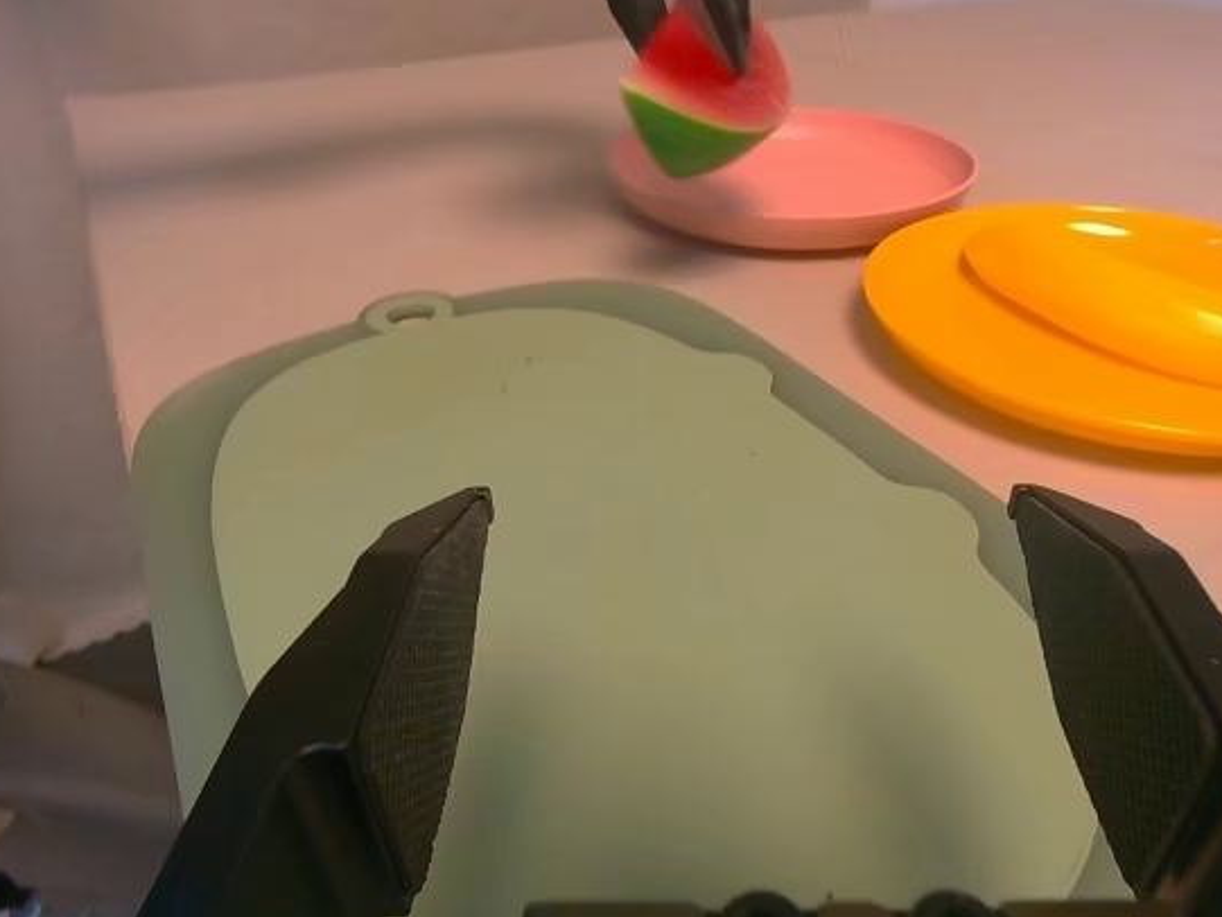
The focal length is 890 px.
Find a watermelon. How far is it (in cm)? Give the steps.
Pixel: (699, 114)
Edges: (642, 50), (767, 134)
Apparent size = √((767 - 642)² + (134 - 50)²) = 151 px
Physical size ≈ 5.8 cm
Depth = focal length · physical size / apparent size = 890 · 5.8 / 151 = 34.2 cm
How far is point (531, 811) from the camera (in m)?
0.184
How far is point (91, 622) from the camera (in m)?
0.996
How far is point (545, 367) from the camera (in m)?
0.323
